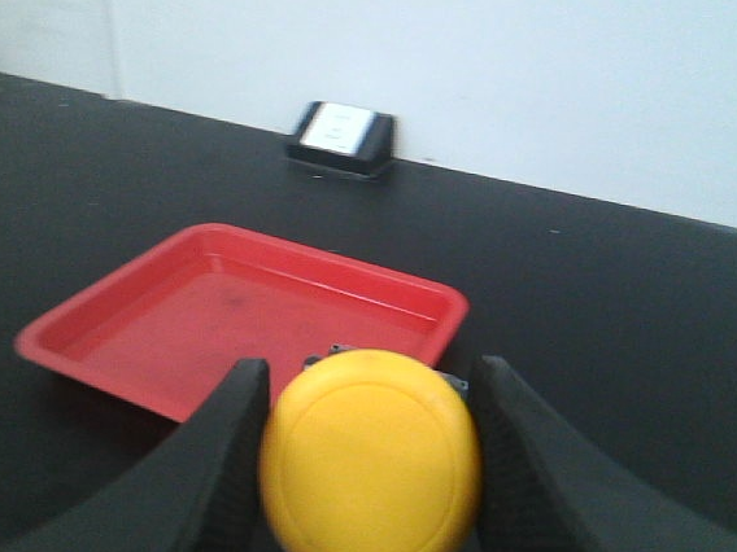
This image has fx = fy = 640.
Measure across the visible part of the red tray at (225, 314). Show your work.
Physical span ~ 34.6 cm
Edge pixels: (29, 358), (405, 274)
Span in the image = sqrt((405 - 29)**2 + (358 - 274)**2) = 385 px
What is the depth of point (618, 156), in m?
0.88
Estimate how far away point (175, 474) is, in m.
0.08
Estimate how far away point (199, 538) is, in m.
0.07
